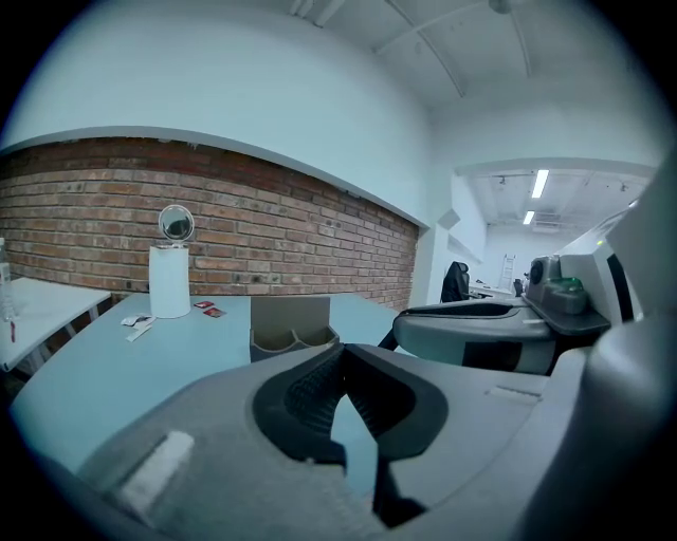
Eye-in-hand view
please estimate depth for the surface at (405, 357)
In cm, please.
Roughly 8.2cm from the viewpoint.

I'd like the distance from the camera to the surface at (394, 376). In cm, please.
6.4cm from the camera.

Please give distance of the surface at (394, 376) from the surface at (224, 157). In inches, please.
roughly 35.3in

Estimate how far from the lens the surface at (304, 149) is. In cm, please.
About 62.8cm from the camera.

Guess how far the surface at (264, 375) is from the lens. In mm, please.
I'd estimate 64mm.

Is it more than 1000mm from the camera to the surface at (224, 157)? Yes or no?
no

